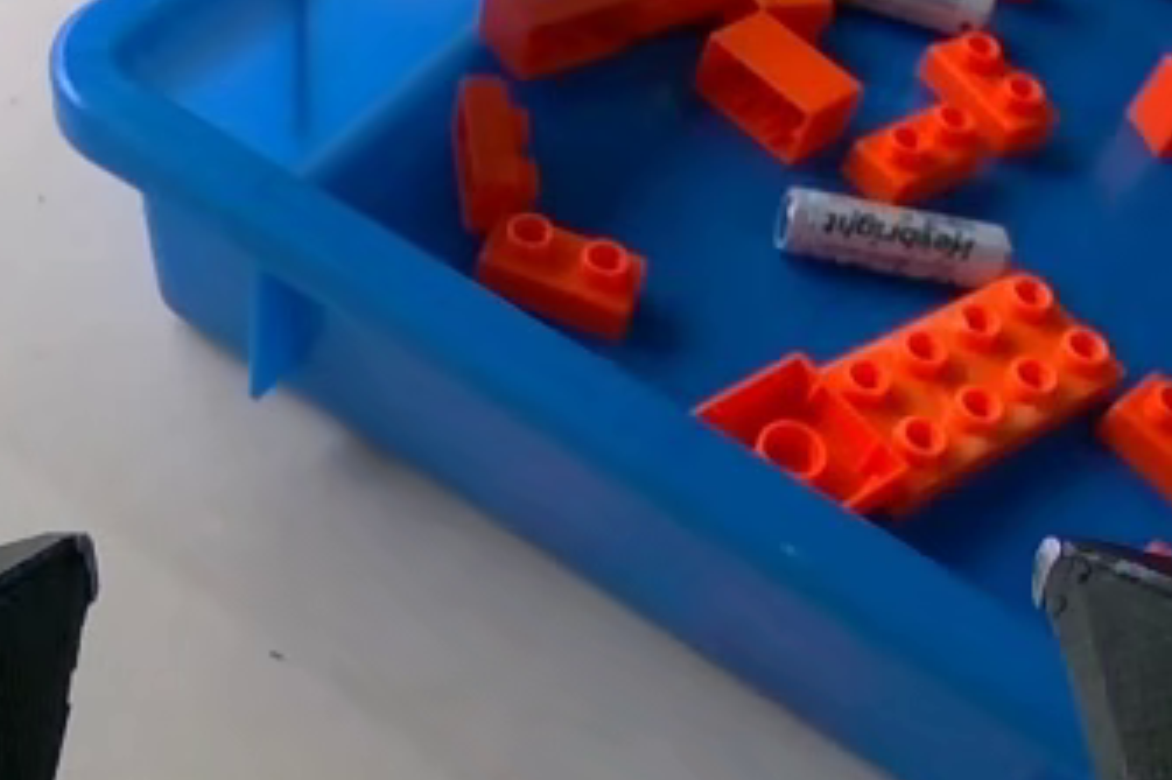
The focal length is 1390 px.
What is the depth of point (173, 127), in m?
0.19
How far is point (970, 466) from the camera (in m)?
0.23
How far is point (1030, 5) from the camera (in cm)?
32.4
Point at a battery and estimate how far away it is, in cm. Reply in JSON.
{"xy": [844, 229], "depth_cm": 25.7}
